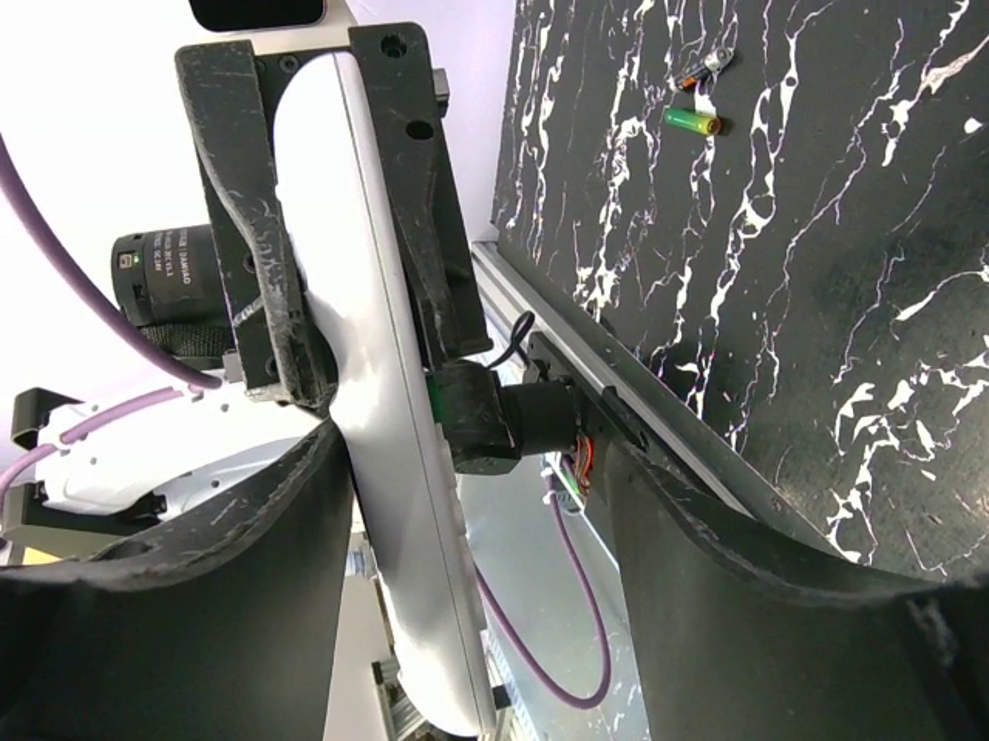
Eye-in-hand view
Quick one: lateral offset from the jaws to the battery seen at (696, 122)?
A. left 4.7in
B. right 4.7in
B. right 4.7in
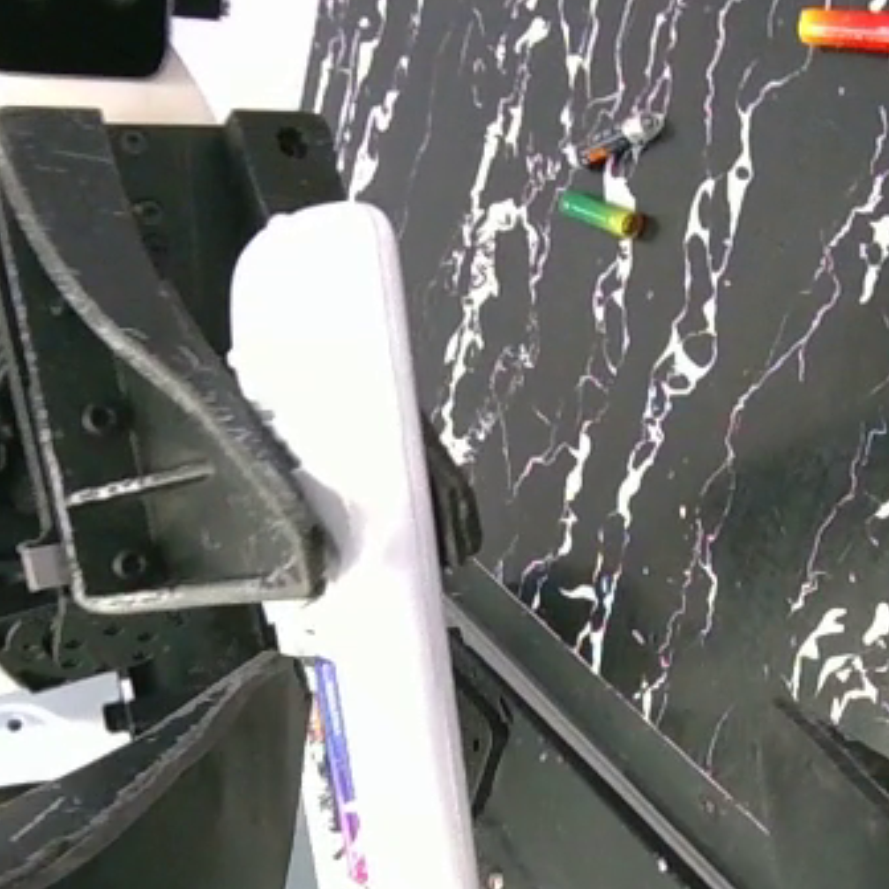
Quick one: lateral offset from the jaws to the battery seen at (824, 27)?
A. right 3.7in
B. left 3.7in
A. right 3.7in
